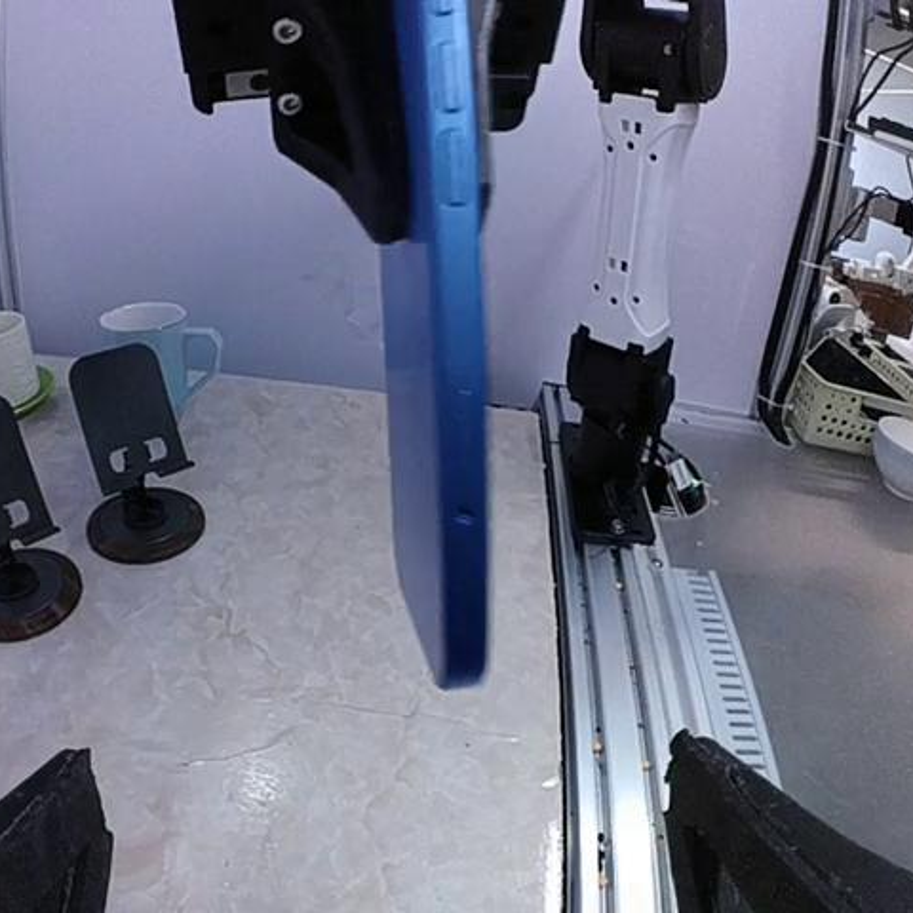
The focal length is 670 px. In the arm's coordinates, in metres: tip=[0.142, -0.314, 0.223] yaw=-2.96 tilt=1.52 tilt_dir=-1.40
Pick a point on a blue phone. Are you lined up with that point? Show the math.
Blue phone: at (432, 271)
Going straight down, the gripper lands: below the picture
Error right in the picture: about 0.004 m
Error up in the picture: about 0.039 m
Picture right, in the arm's axes = (cos(yaw), sin(yaw)) = (cos(-2.96), sin(-2.96)) = (-0.984, -0.181)
Picture up, in the arm's axes = (-sin(yaw), cos(yaw)) = (0.181, -0.984)
Move = error right * picture right + error up * picture up = 0.004 * (-0.984, -0.181) + 0.039 * (0.181, -0.984) = (0.003, -0.039) m
New position = tip + move = (0.142, -0.314) + (0.003, -0.039) = (0.145, -0.353) m
Length of the move = sqrt(0.003^2 + (-0.039)^2) = 0.039 m
Lined up (within 0.02 m)? 0.039 >= 0.02, so no
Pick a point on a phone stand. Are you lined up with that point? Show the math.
Phone stand: at (143, 524)
Going straight down, the gripper lands: below the picture
Error right in the picture: about -0.166 m
Error up in the picture: about 0.348 m
Picture right, in the arm's axes = (cos(yaw), sin(yaw)) = (cos(-2.96), sin(-2.96)) = (-0.984, -0.181)
Picture up, in the arm's axes = (-sin(yaw), cos(yaw)) = (0.181, -0.984)
Move = error right * picture right + error up * picture up = -0.166 * (-0.984, -0.181) + 0.348 * (0.181, -0.984) = (0.226, -0.312) m
New position = tip + move = (0.142, -0.314) + (0.226, -0.312) = (0.368, -0.626) m
Length of the move = sqrt(0.226^2 + (-0.312)^2) = 0.385 m
Lined up (within 0.02 m)? 0.385 >= 0.02, so no
